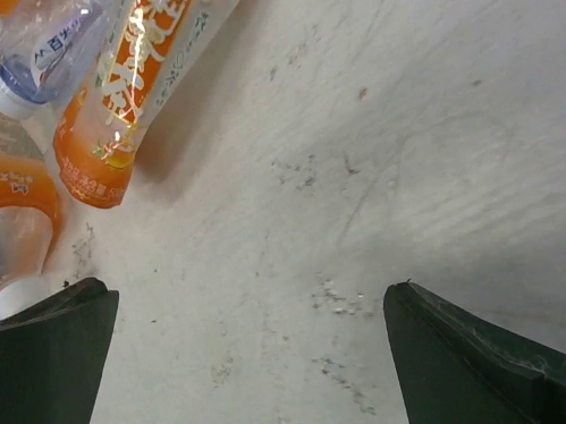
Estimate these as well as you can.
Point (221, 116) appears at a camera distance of 24 cm.
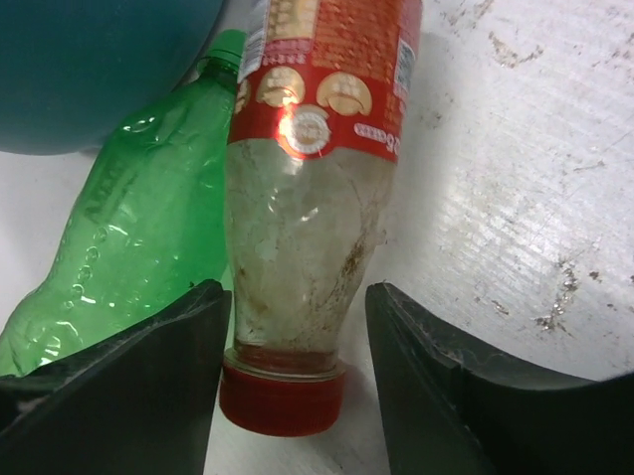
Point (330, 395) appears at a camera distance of 13 cm.
